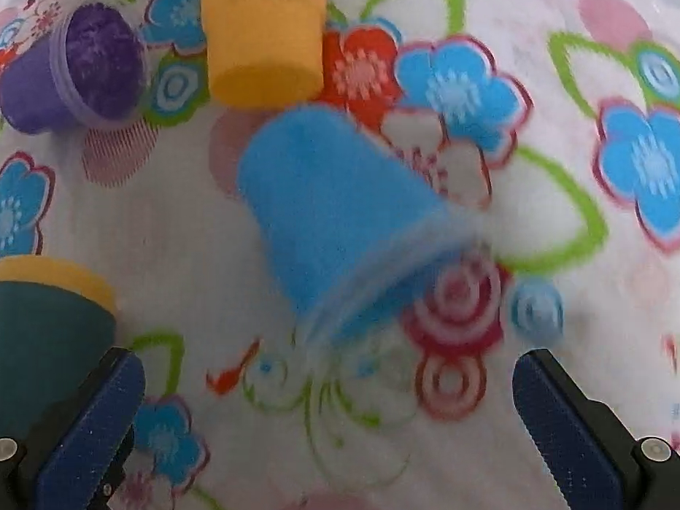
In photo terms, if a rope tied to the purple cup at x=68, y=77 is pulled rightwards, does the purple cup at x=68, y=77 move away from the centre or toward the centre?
toward the centre
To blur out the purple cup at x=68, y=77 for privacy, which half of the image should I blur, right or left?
left
